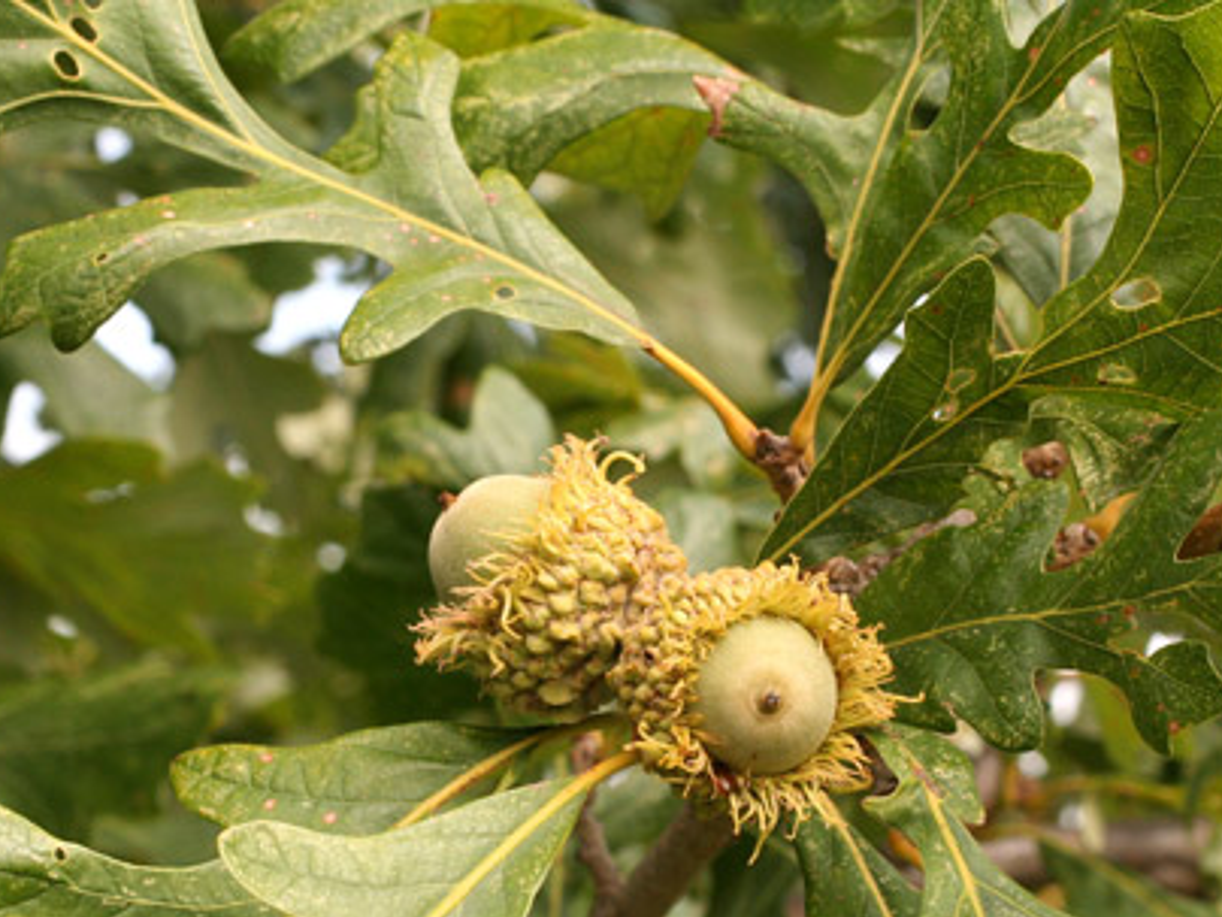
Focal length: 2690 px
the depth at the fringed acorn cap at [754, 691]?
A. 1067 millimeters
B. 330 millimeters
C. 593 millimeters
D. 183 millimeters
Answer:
B
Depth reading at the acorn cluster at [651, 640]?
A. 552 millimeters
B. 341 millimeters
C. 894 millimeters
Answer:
B
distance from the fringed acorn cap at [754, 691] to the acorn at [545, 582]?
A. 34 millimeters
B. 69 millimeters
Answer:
A
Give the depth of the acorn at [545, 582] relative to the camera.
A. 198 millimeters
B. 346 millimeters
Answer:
B
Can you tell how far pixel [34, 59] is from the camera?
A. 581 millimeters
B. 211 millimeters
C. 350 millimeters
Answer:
C
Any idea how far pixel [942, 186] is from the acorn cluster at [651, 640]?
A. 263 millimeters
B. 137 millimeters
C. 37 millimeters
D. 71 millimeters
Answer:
D
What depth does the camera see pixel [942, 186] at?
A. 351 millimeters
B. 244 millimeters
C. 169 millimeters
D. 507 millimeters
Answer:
A
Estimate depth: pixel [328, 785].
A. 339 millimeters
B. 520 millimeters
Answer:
A
